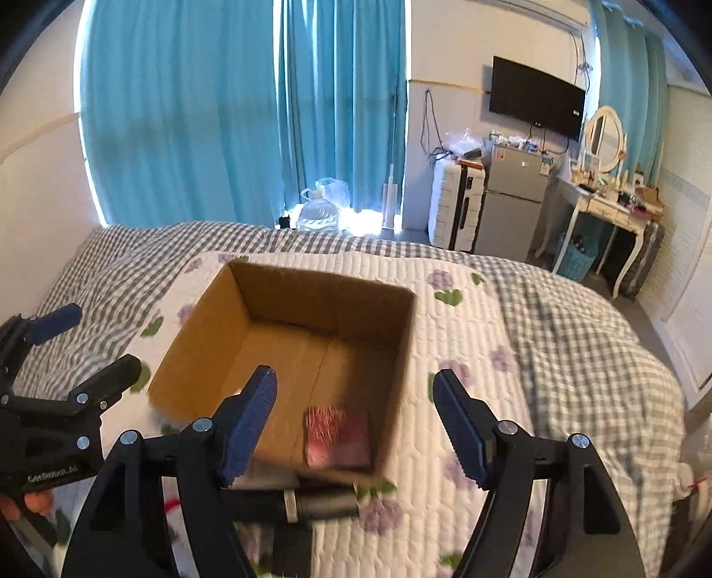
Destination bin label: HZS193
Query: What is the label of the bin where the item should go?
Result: HZS193
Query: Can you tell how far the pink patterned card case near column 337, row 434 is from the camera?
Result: 27.2 cm
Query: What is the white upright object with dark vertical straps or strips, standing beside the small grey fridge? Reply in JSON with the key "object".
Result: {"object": "suitcase"}
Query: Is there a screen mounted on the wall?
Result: Yes, there is.
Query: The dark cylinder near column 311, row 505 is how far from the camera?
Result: 20.2 cm
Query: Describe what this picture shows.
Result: Black gripper fingers reach over a bed with a checked cover and a floral quilt, where an open box holds a flat pinkish-red item, in a bedroom with blue curtains.
